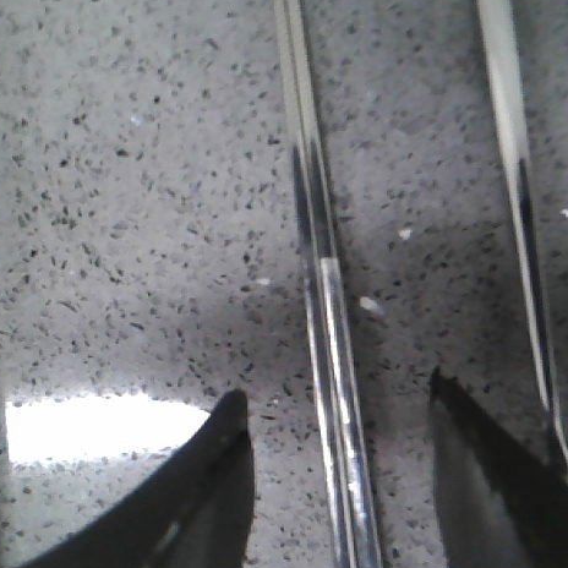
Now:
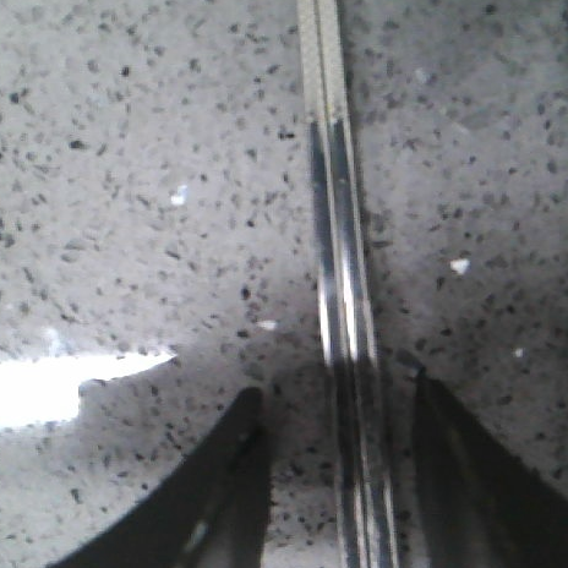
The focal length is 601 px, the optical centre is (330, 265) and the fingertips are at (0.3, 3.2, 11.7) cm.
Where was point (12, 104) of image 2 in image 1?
[75, 125]
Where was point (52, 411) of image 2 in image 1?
[101, 351]
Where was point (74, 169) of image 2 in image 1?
[119, 170]
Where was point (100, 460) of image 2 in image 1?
[140, 387]
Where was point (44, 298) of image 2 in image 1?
[97, 265]
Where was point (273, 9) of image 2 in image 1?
[261, 53]
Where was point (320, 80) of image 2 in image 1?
[296, 103]
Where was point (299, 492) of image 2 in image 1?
[290, 409]
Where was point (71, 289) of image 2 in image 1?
[118, 258]
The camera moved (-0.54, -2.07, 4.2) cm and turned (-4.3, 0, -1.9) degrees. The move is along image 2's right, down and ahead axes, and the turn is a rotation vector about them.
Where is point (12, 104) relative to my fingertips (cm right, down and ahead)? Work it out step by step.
Same point in image 1: (75, 125)
Lens distortion: small
With the camera's turn undone = (75, 125) rotated by (4.3, 0, 1.9) degrees = (75, 68)
Parallax in x = 75 - 12 = 63 px
Pixels from centre = 75 - 330 = -255 px
Depth = (focal length * move right - pixels from centre * move ahead) / parallax = (601 * (-0.54) - (-255) * 4.2) / 63 = (-324.54 - (-1071)) / 63 = 746.46 / 63 = 11.8 cm
Right of the camera = (x - centre x) * depth / focal length = (12 - 330) * 11.8 / 601 = -6.2 cm
Down from the camera = (y - centre y) * depth / focal length = (104 - 265) * 11.8 / 601 = -3.2 cm
Offset = (right, down, depth) - fingertips = (-6.2, -3.2, 11.8) - (0.3, 3.2, 11.7) = (-6.5, -6.4, 0.1) cm
Would the fingertips close on that exact spot? no
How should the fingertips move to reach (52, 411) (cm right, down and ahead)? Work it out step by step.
Same point in image 1: (101, 351)
Lens distortion: small
With the camera's turn undone = (101, 351) rotated by (4.3, 0, 1.9) degrees = (101, 298)
Parallax in y = 298 - 411 = -113 px
Pixels from centre = 298 - 265 = 33 px
Depth = (focal length * move down - pixels from centre * move ahead) / parallax = (601 * (-2.07) - 33 * 4.2) / (-113) = (-1244.07 - 138.6) / (-113) = -1382.67 / (-113) = 12.2 cm
Right of the camera = (x - centre x) * depth / focal length = (52 - 330) * 12.2 / 601 = -5.6 cm
Down from the camera = (y - centre y) * depth / focal length = (411 - 265) * 12.2 / 601 = 3.0 cm
Offset = (right, down, depth) - fingertips = (-5.6, 3.0, 12.2) - (0.3, 3.2, 11.7) = (-5.9, -0.2, 0.5) cm
Would the fingertips close on that exact spot? no
